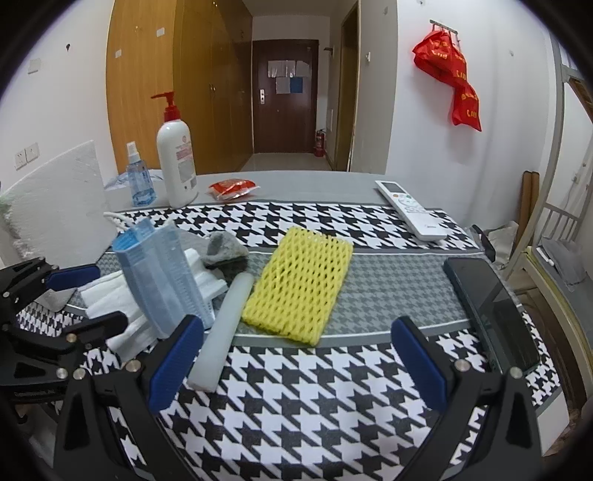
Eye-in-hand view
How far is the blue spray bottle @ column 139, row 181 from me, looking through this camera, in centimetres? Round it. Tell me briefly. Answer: Depth: 34 centimeters.
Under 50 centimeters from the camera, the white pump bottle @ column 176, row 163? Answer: yes
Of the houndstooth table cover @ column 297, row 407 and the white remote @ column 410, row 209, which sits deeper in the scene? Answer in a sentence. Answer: The white remote is further away.
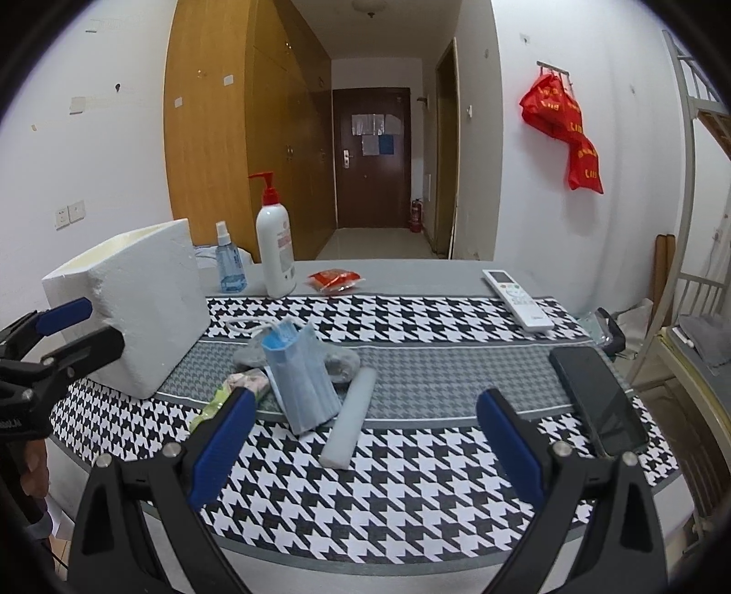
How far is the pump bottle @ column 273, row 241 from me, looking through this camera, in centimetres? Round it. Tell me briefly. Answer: Depth: 39 centimeters.
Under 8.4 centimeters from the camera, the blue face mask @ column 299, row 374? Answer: no
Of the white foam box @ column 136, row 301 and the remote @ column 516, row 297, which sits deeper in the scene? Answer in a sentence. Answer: The remote is further away.
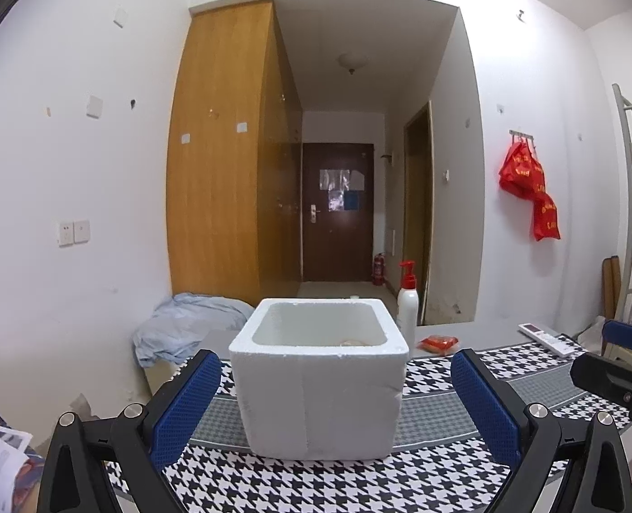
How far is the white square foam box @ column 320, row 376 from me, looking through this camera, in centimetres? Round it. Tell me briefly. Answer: Depth: 25 centimeters.
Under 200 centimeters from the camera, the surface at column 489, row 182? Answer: yes
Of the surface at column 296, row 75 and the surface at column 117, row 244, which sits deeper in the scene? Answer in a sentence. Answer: The surface at column 296, row 75 is further away.
